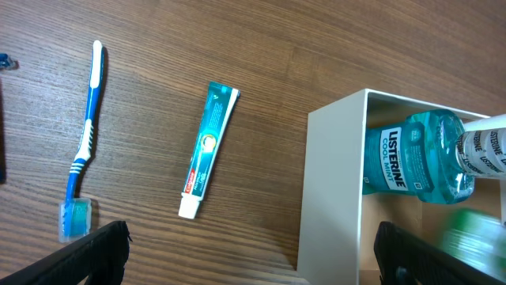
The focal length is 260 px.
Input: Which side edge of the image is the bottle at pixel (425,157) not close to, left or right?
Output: left
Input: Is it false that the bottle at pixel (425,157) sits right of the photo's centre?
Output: no
